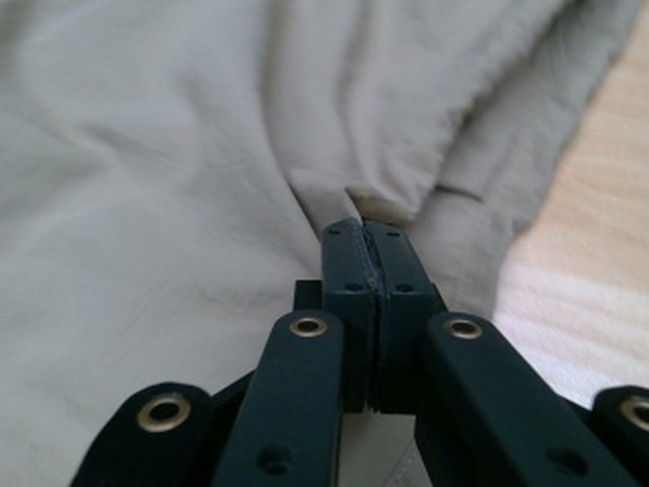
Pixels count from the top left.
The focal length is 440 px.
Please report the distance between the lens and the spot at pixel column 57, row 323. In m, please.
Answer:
Looks like 0.15 m.
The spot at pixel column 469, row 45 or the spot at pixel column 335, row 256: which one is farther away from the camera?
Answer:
The more distant is the spot at pixel column 469, row 45.
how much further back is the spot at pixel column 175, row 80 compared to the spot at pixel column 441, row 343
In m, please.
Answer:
Something like 0.12 m.
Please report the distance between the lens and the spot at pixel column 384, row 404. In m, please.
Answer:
It's roughly 0.08 m from the lens.
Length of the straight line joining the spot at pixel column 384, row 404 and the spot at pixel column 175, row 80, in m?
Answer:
Estimated: 0.17 m.
